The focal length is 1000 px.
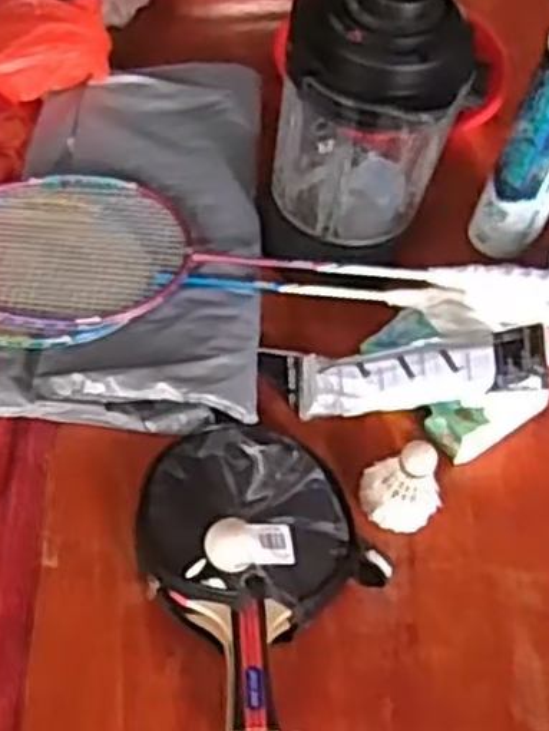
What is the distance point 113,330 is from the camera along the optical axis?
851mm

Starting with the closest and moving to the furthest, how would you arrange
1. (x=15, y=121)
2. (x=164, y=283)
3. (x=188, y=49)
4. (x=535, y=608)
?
1. (x=535, y=608)
2. (x=164, y=283)
3. (x=15, y=121)
4. (x=188, y=49)

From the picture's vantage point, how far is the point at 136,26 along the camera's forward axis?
1156mm

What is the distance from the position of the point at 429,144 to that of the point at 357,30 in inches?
6.08

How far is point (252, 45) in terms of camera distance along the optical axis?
114.4 cm

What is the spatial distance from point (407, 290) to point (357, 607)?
280 mm

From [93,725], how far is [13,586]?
0.12 m

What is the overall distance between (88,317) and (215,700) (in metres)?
0.33

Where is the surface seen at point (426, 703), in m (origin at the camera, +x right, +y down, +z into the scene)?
(0.110, 0.249, 0.745)

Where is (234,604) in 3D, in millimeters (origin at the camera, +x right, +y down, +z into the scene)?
(-30, 175, 727)

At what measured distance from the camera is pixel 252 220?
0.96 meters

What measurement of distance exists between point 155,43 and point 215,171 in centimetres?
26.3

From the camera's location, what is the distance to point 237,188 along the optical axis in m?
0.97

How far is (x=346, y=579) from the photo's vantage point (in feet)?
2.62

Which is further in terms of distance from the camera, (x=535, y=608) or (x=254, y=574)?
(x=535, y=608)

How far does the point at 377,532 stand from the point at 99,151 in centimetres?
47.1

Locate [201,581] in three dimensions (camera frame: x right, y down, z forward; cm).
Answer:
(-5.5, 16.0, 73.5)

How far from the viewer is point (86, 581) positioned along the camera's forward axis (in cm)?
77.8

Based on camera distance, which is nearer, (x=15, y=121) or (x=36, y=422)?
(x=36, y=422)

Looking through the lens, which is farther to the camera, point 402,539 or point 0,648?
point 402,539

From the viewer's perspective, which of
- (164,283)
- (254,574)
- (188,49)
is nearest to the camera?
(254,574)

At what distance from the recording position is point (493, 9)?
3.981 ft

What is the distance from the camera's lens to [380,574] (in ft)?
2.56
